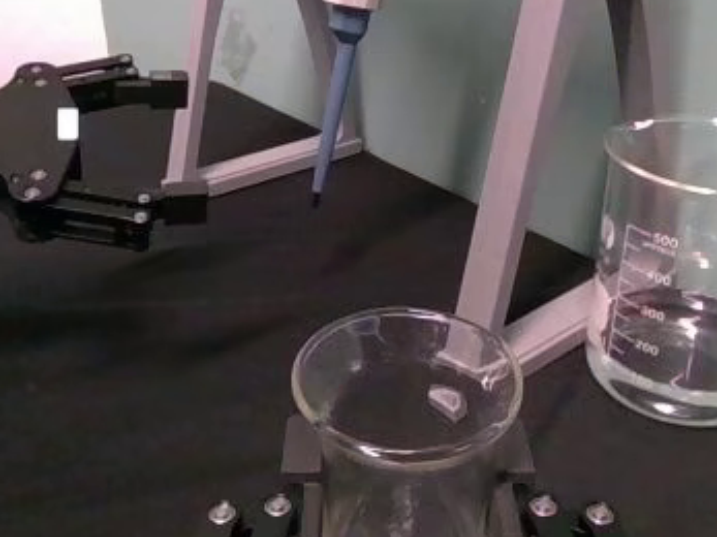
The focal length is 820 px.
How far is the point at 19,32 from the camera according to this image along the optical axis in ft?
3.30

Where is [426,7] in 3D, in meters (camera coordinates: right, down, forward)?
(0.048, -0.184, 0.558)

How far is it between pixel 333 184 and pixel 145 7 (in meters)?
0.47

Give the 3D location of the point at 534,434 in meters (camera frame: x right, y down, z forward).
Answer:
(0.078, 0.073, 0.367)

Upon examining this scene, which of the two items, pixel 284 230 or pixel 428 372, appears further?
pixel 284 230

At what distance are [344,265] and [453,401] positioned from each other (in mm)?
343

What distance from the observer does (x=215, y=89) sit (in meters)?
0.82

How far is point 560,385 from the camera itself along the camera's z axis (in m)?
0.40

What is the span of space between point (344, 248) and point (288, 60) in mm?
278

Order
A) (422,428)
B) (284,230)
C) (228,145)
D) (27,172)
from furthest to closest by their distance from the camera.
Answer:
(228,145)
(284,230)
(27,172)
(422,428)

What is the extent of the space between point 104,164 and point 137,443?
34.8 cm

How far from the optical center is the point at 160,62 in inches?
37.52

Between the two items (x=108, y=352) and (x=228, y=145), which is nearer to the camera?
(x=108, y=352)

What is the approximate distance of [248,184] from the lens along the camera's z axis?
606 millimetres

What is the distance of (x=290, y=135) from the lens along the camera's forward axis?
0.71 metres

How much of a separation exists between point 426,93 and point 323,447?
0.47 metres

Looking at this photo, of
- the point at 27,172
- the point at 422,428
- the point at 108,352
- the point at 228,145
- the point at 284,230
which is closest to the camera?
the point at 422,428

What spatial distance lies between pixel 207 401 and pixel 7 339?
0.12m

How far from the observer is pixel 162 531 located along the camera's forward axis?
0.32 m

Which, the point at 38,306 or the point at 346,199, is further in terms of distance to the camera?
the point at 346,199

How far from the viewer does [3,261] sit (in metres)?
0.50

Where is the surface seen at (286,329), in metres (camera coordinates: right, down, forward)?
(-0.038, 0.032, 0.439)

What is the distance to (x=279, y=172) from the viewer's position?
621mm
